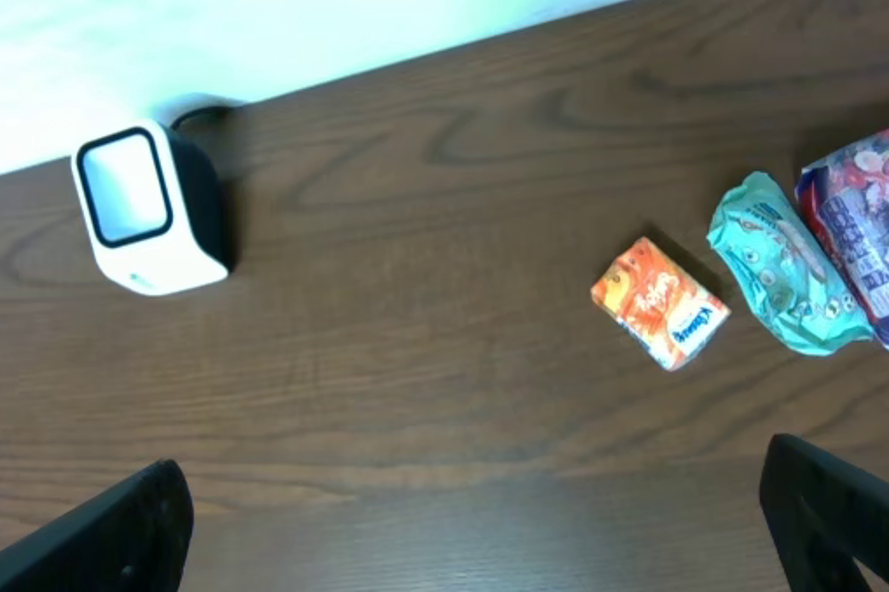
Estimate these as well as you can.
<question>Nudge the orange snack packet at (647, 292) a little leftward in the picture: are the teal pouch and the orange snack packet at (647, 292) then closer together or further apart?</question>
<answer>further apart</answer>
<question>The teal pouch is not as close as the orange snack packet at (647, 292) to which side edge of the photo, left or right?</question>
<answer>left</answer>
